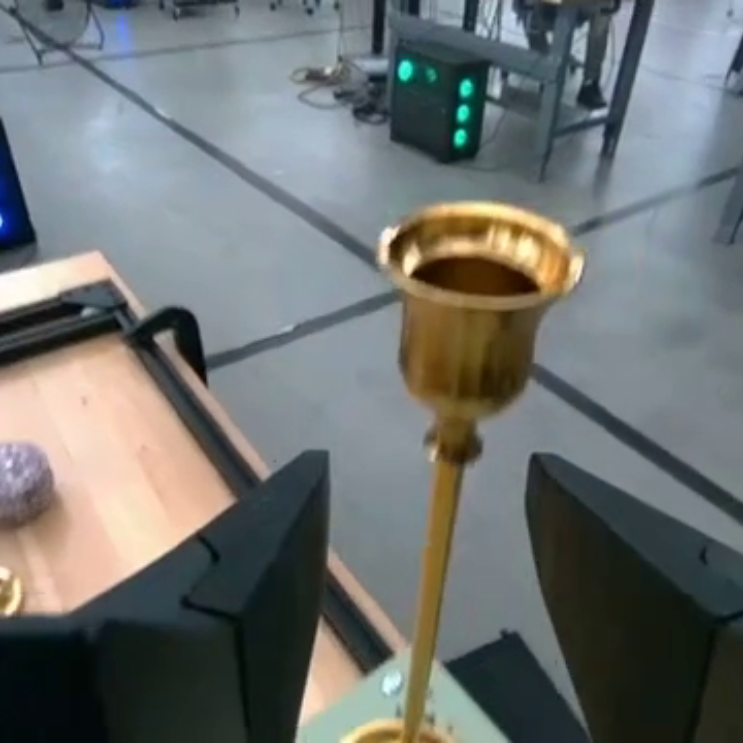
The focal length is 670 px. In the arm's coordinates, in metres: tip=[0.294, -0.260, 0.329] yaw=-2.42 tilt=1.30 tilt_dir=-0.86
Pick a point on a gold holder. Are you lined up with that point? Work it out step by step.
Gold holder: pixel (463, 393)
Going straight down, the gripper lands: below the image
Gap right in the image ≈ 0.005 m
Gap up in the image ≈ 0.012 m
Image right, in the arm's axes = (cos(yaw), sin(yaw)) = (cos(-2.42), sin(-2.42)) = (-0.751, -0.661)
Image up, in the arm's axes = (-sin(yaw), cos(yaw)) = (0.661, -0.751)
Move = gap right · image right + gap up · image up = 0.005 · (-0.751, -0.661) + 0.012 · (0.661, -0.751) = (0.004, -0.012) m
Target = tip + move = (0.294, -0.260) + (0.004, -0.012) = (0.298, -0.272) m
Length of the move = √(0.004² + (-0.012)²) = 0.013 m
Lined up (within 0.02 m)? 0.013 < 0.02, so yes
